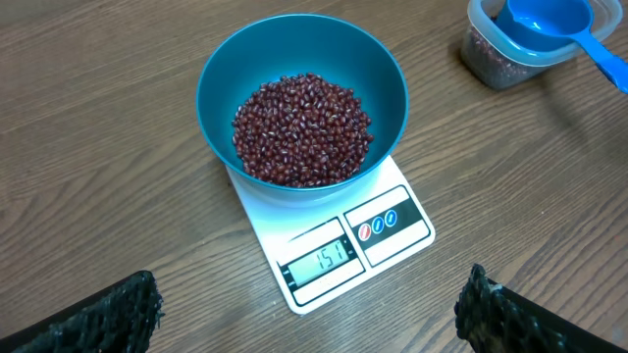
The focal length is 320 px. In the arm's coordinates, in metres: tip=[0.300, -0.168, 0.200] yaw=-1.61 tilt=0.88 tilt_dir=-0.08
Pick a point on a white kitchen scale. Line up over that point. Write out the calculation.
White kitchen scale: pixel (339, 236)
Spot straight below the gripper: (303, 310)
Gap right in the picture ≈ 0.031 m
Gap up in the picture ≈ 0.062 m
Picture right, in the arm's axes = (cos(yaw), sin(yaw)) = (cos(-1.61), sin(-1.61)) = (-0.039, -0.999)
Picture up, in the arm's axes = (-sin(yaw), cos(yaw)) = (0.999, -0.039)
Move = gap right × picture right + gap up × picture up = 0.031 × (-0.039, -0.999) + 0.062 × (0.999, -0.039) = (0.061, -0.033) m
New position = tip + move = (0.300, -0.168) + (0.061, -0.033) = (0.361, -0.201) m
Length of the move = √(0.061² + (-0.033)²) = 0.069 m
Already lined up (within 0.02 m)? 0.069 ≥ 0.02, so no
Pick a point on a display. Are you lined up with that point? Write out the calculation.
Display: pixel (328, 256)
Spot straight below the gripper: (303, 310)
Gap right in the picture ≈ 0.021 m
Gap up in the picture ≈ 0.045 m
Picture right, in the arm's axes = (cos(yaw), sin(yaw)) = (cos(-1.61), sin(-1.61)) = (-0.039, -0.999)
Picture up, in the arm's axes = (-sin(yaw), cos(yaw)) = (0.999, -0.039)
Move = gap right × picture right + gap up × picture up = 0.021 × (-0.039, -0.999) + 0.045 × (0.999, -0.039) = (0.044, -0.023) m
New position = tip + move = (0.300, -0.168) + (0.044, -0.023) = (0.344, -0.191) m
Length of the move = √(0.044² + (-0.023)²) = 0.050 m
Lined up (within 0.02 m)? 0.050 ≥ 0.02, so no
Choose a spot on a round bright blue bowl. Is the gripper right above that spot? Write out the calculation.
Round bright blue bowl: pixel (299, 43)
Spot straight below the gripper: (303, 310)
Gap right in the picture ≈ -0.009 m
Gap up in the picture ≈ 0.231 m
Picture right, in the arm's axes = (cos(yaw), sin(yaw)) = (cos(-1.61), sin(-1.61)) = (-0.039, -0.999)
Picture up, in the arm's axes = (-sin(yaw), cos(yaw)) = (0.999, -0.039)
Move = gap right × picture right + gap up × picture up = -0.009 × (-0.039, -0.999) + 0.231 × (0.999, -0.039) = (0.231, 0.000) m
New position = tip + move = (0.300, -0.168) + (0.231, 0.000) = (0.531, -0.168) m
Length of the move = √(0.231² + 0.000²) = 0.231 m
Lined up (within 0.02 m)? 0.231 ≥ 0.02, so no
